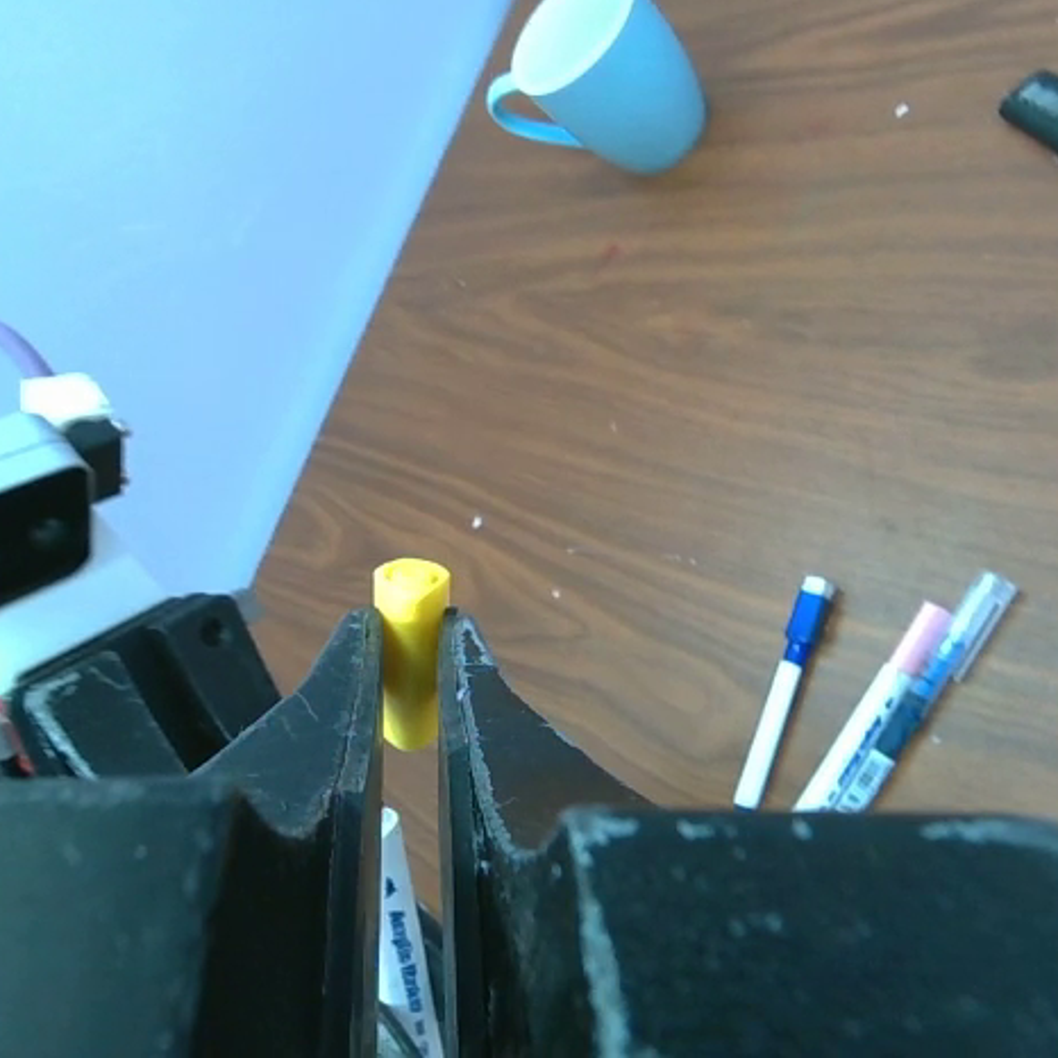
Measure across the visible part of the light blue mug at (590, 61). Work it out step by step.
Real size ~ 12.3 cm
Opposite edges: (524, 24), (702, 126)
Size in pixels = sqrt((702 - 524)**2 + (126 - 24)**2) = 205 px
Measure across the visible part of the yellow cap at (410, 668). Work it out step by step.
Real size ~ 3.1 cm
Opposite edges: (410, 559), (410, 748)
Size in pixels = 748 - 559 = 189 px
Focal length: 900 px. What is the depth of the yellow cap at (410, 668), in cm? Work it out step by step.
Depth = focal length * real size / size in pixels = 900 * 3.1 / 189 = 14.8 cm
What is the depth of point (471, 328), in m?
0.65
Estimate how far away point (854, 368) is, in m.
0.43
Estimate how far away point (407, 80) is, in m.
0.76
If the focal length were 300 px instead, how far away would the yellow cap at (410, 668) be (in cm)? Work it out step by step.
Depth = focal length * real size / size in pixels = 300 * 3.1 / 189 = 4.9 cm
